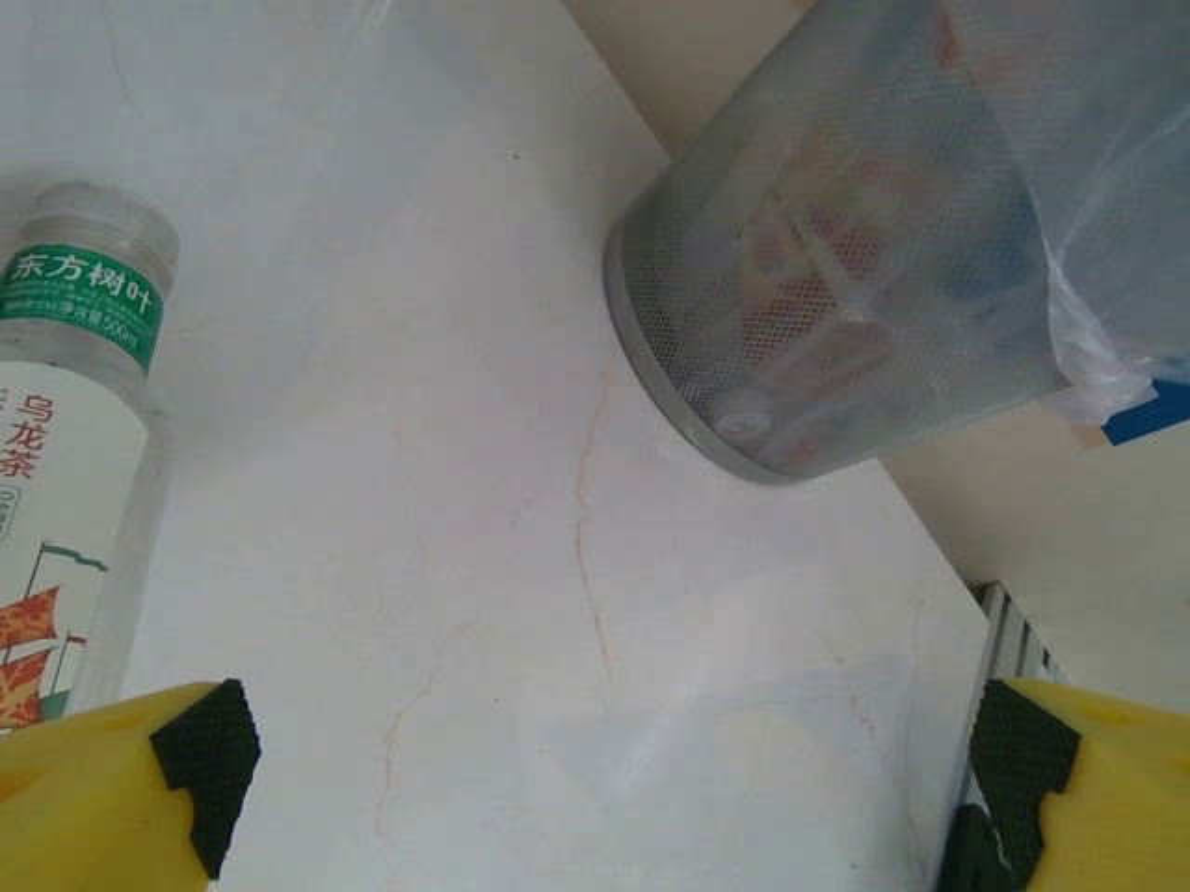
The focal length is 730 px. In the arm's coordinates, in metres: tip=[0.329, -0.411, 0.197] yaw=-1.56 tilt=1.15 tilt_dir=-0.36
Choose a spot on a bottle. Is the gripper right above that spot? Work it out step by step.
Bottle: at (88, 274)
Where the gripper would land: (236, 823)
Offset right in the image ≈ -0.085 m
Offset up in the image ≈ 0.128 m
Image right, in the arm's axes = (cos(yaw), sin(yaw)) = (cos(-1.56), sin(-1.56)) = (0.011, -1.000)
Image up, in the arm's axes = (-sin(yaw), cos(yaw)) = (1.000, 0.011)
Move = offset right × image right + offset up × image up = -0.085 × (0.011, -1.000) + 0.128 × (1.000, 0.011) = (0.127, 0.086) m
Target = tip + move = (0.329, -0.411) + (0.127, 0.086) = (0.456, -0.325) m
Length of the move = √(0.127² + 0.086²) = 0.153 m
Lined up (within 0.02 m)? 0.153 ≥ 0.02, so no
